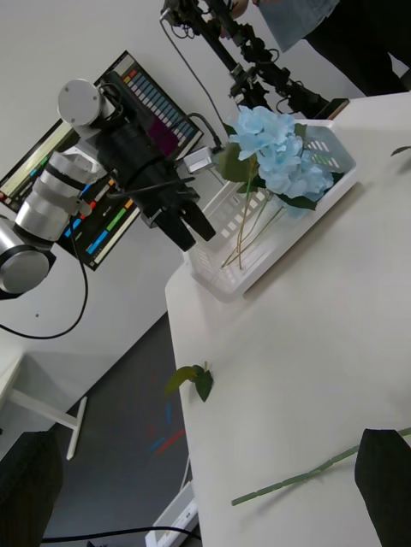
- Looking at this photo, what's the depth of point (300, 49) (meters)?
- 2.14 m
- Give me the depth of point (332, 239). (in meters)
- 0.57 m
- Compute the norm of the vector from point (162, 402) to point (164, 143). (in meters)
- 1.59 m
